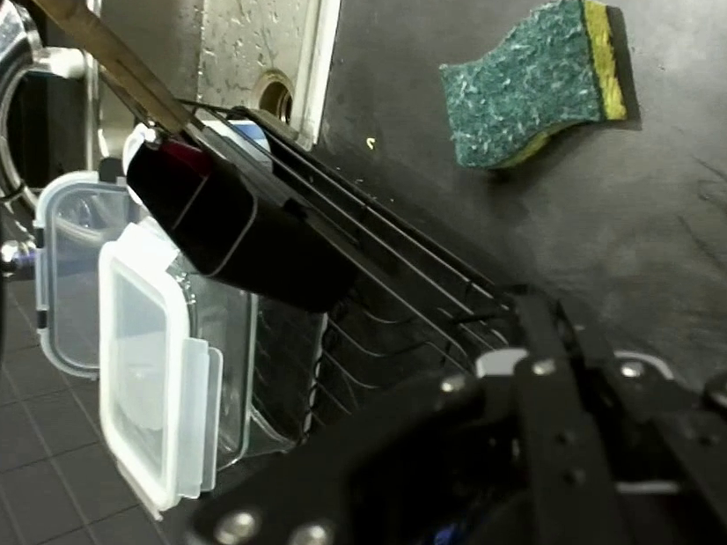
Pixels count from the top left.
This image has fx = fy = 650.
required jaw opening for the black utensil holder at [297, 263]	54 millimeters
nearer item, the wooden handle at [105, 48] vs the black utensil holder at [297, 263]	The wooden handle
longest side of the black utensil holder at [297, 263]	177 millimeters
